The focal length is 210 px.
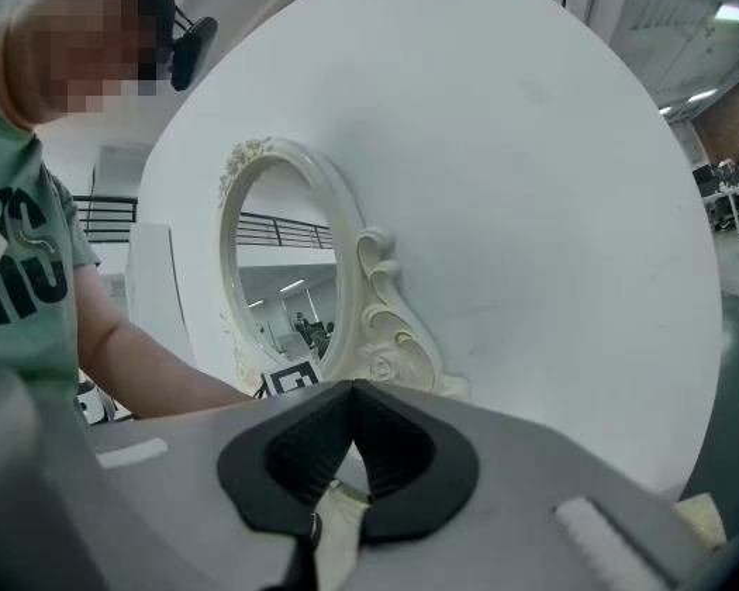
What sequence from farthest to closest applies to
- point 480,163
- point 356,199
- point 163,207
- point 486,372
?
1. point 163,207
2. point 356,199
3. point 486,372
4. point 480,163

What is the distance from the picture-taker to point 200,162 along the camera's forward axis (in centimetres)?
69.2

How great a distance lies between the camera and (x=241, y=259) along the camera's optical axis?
0.63 meters

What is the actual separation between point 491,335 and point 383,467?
0.947ft

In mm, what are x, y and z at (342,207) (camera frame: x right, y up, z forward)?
(-47, 157, 358)

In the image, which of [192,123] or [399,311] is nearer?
[399,311]

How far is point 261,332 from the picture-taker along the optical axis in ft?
2.04

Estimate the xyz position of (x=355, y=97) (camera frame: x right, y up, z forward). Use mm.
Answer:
(-23, 402, 329)

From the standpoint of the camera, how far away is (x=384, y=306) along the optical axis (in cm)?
35.7

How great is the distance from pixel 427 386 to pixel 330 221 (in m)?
0.33

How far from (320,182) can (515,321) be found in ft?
1.36

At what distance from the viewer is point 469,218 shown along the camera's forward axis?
0.964 ft

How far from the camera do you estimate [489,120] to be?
0.25 meters

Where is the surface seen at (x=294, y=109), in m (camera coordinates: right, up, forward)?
(-0.180, 0.460, 0.394)

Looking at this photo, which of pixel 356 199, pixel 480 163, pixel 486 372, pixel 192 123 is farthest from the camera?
pixel 192 123

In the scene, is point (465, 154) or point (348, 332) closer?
point (465, 154)

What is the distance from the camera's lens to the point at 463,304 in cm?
32.1

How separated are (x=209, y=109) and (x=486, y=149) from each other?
122.6 centimetres

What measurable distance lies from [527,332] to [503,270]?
0.10 m

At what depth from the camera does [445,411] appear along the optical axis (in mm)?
79

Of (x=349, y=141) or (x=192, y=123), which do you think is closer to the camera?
(x=349, y=141)

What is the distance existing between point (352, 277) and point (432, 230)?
0.511 feet

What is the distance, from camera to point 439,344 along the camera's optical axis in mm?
357
